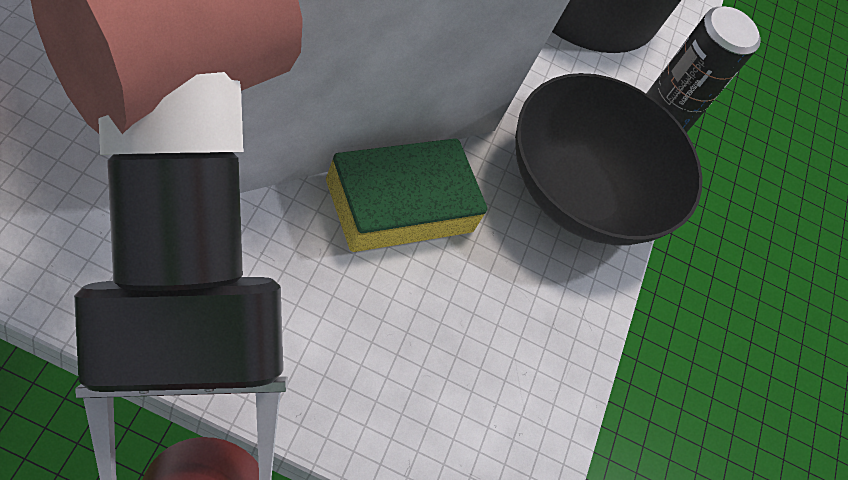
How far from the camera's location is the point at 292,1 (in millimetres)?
510

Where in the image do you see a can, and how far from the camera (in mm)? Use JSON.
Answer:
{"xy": [706, 64], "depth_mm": 846}

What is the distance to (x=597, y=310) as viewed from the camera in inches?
32.09

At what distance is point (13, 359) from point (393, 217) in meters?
0.981

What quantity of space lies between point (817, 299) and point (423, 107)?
1.504m

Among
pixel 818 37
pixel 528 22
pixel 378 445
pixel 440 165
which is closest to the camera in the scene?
pixel 378 445

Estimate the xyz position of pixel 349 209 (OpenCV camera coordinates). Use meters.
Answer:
(-0.057, -0.024, 0.762)

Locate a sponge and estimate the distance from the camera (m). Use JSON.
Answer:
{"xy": [404, 194], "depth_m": 0.774}

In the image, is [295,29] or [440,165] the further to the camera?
[440,165]

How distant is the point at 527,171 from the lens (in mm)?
794

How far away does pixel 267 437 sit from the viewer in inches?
21.06

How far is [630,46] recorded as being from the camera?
0.977 m

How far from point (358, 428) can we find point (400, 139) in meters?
0.247

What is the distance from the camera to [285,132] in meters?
0.727

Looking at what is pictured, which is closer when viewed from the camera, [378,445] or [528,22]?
[378,445]

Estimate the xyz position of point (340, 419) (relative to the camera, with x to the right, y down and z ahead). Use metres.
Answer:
(-0.059, 0.128, 0.704)

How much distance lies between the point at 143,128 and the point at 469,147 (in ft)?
1.369

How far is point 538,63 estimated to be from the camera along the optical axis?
941mm

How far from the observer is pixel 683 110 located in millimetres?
894
